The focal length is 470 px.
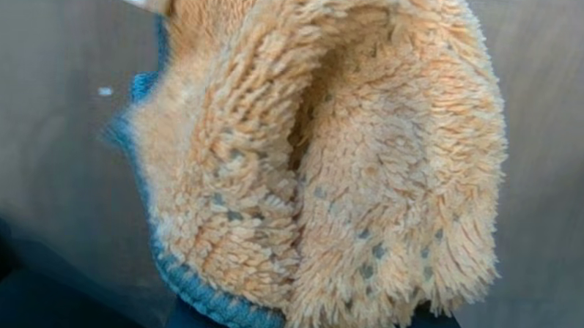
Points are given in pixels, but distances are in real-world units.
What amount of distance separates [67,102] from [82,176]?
7.8 centimetres

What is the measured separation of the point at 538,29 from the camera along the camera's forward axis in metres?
0.417

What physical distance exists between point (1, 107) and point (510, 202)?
0.507m

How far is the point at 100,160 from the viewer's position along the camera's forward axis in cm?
45.2

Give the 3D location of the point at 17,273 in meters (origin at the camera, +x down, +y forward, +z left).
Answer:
(0.119, 0.486, 0.299)

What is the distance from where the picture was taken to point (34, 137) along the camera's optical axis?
17.20 inches

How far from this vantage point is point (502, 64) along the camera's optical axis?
16.79 inches

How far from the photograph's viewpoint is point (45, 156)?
44.6 centimetres

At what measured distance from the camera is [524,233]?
50.8 cm

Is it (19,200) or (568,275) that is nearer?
(19,200)

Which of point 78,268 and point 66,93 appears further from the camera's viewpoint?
point 78,268

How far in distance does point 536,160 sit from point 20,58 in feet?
1.612

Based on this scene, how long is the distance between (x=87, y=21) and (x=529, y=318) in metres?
0.561

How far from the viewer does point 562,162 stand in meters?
0.474

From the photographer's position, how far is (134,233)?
0.491m

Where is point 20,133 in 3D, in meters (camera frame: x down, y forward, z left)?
(-0.030, 0.435, 0.263)
